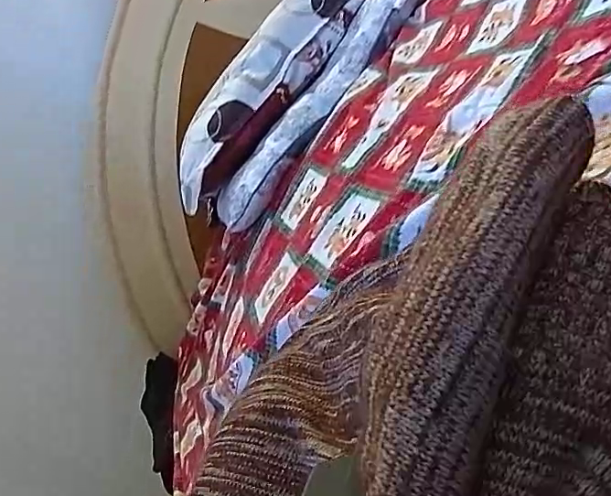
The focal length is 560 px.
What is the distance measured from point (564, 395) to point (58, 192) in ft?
4.025

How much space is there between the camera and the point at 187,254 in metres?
1.238

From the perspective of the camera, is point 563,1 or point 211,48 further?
point 211,48

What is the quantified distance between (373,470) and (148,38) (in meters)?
1.210

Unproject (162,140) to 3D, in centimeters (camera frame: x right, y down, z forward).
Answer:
(-31.8, -22.8, 118.2)

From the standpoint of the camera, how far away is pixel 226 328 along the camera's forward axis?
77.9 cm

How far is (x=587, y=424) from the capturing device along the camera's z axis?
0.250 feet

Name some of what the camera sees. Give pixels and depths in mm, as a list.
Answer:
- headboard (152, 48): 1137 mm

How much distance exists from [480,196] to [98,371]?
1230 millimetres

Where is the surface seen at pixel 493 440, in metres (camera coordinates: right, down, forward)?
(0.027, 0.029, 0.077)

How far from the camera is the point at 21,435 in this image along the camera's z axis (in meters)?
1.063

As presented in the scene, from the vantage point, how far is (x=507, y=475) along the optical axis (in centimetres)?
7.5

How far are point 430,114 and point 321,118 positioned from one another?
0.329 meters

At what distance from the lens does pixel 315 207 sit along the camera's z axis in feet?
2.115

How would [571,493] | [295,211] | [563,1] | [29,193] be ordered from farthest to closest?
[29,193], [295,211], [563,1], [571,493]

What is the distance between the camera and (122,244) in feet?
3.946

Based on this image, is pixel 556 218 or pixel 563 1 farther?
pixel 563 1

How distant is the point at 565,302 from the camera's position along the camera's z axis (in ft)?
0.270
